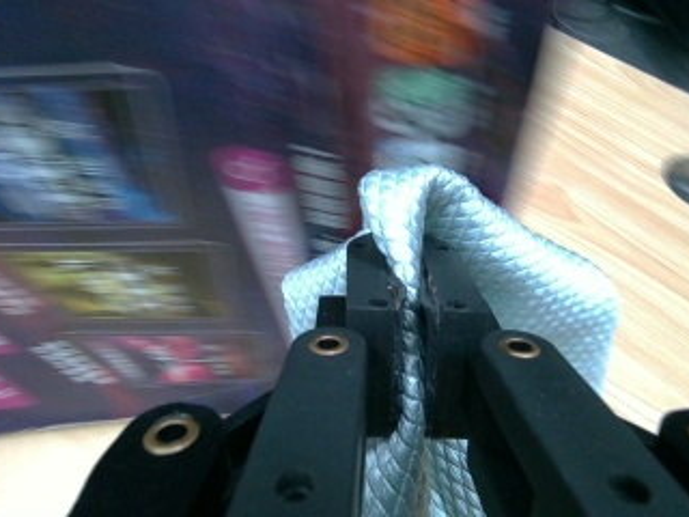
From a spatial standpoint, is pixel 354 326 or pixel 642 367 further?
pixel 642 367

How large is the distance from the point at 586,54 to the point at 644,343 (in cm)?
25.7

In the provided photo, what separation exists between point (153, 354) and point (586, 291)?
0.498 ft

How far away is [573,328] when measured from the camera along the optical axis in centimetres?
9.9

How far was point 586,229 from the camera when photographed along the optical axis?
0.278 metres

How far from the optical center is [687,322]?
24.3cm

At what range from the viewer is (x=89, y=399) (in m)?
0.200

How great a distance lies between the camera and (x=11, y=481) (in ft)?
0.672

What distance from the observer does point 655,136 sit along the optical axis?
32.3cm

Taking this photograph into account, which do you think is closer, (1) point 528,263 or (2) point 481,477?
(2) point 481,477

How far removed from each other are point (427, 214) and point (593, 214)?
0.232m

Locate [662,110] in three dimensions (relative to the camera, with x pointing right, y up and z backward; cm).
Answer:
(23.6, 11.0, -33.8)

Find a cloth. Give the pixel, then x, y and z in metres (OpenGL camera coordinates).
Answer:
(507, 281), at (0.035, -0.005, -0.101)

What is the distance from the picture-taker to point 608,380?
227mm

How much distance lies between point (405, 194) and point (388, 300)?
0.076ft

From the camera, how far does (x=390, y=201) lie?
0.299 feet

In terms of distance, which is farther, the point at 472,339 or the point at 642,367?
the point at 642,367

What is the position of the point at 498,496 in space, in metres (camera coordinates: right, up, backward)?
(0.022, -0.034, -0.066)
